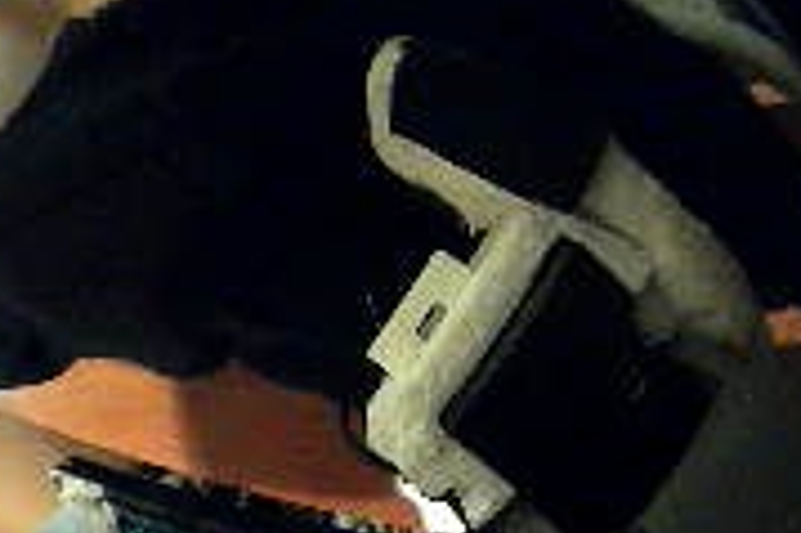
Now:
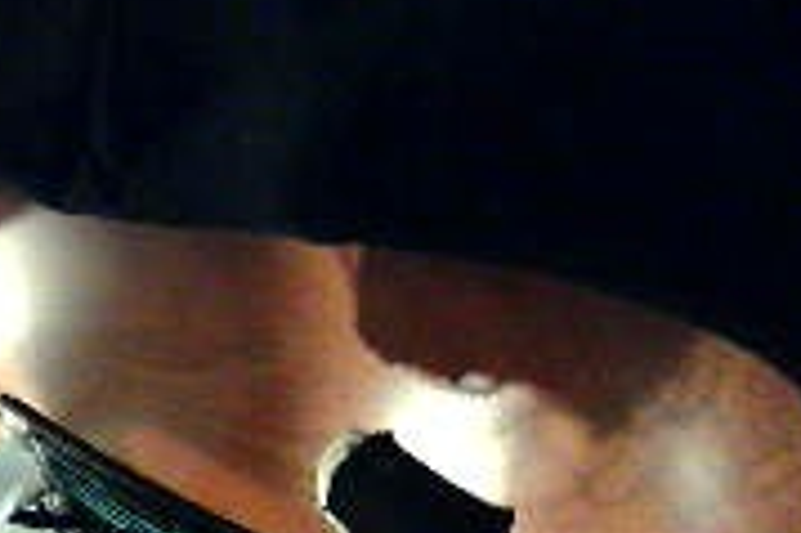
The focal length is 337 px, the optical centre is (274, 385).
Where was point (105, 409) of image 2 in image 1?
[289, 466]
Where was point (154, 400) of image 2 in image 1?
[334, 458]
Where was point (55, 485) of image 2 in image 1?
out of view
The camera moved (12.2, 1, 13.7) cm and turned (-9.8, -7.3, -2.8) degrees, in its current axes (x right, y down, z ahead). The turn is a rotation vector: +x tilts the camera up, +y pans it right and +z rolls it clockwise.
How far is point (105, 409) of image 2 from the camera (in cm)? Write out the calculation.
In image 1: (289, 466)
Lens distortion: too large to triangulate
Depth ≈ 14.2 cm
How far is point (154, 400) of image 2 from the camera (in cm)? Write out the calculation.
In image 1: (334, 458)
Lens distortion: small
With the camera's turn undone = (334, 458) rotated by (9.8, 7.3, 2.8) degrees = (375, 404)
Shift in x = 375 − 154 = 221 px
Pixels from centre = 375 − 274 = 101 px
Depth = (focal length × move right − pixels from centre × move ahead) ÷ shift = (337 × 12.2 − 101 × 13.7) ÷ 221 = (4111.4 − 1383.7) ÷ 221 = 2727.7 ÷ 221 = 12.3 cm
